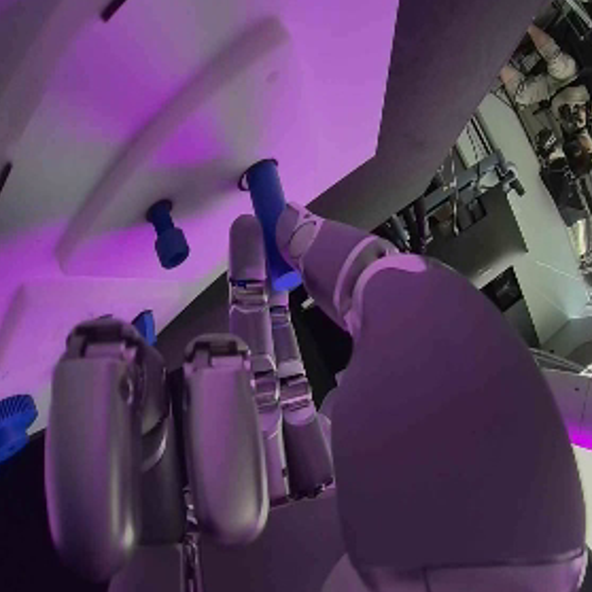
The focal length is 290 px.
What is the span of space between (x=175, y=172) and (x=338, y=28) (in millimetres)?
76

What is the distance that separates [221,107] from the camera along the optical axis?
9.0cm

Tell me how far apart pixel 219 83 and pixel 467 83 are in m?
0.235

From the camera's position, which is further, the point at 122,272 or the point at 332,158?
the point at 332,158

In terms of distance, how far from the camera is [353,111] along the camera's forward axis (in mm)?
153

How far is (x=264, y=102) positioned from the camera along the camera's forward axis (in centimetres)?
10.1

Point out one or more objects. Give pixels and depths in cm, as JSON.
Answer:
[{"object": "blue peg", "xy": [264, 200], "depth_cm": 12.8}]

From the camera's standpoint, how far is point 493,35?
0.144 meters

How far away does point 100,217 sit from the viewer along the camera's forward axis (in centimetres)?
9.4

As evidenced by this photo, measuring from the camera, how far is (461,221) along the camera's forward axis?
1293 millimetres

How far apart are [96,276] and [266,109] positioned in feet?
0.320

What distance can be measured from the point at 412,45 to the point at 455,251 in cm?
138.0

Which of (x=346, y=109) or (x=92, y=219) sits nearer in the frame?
(x=92, y=219)

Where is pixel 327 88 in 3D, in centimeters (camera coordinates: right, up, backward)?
(1.3, 7.9, -12.3)

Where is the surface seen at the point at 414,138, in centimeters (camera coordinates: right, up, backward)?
(11.9, 13.4, -26.5)

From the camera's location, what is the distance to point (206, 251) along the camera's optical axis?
0.615 feet

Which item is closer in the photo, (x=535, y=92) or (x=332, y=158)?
(x=332, y=158)

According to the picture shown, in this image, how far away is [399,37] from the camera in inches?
4.72
